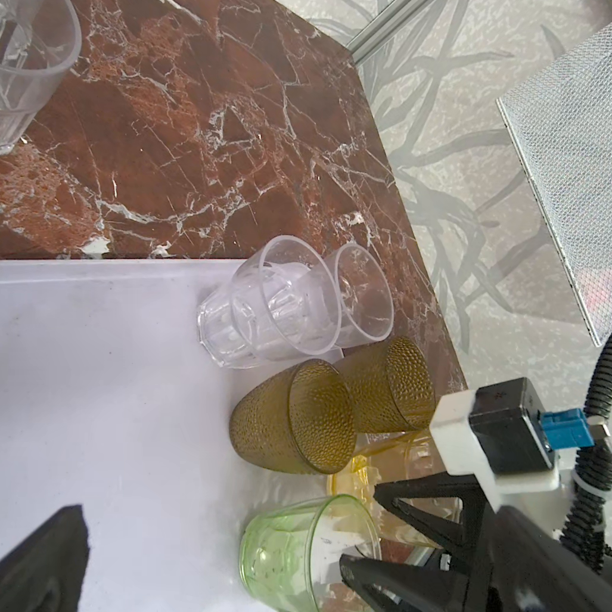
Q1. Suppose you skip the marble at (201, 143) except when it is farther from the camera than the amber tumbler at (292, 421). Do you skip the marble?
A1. no

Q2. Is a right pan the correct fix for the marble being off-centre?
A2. no

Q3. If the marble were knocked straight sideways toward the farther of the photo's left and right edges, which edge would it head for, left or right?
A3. right

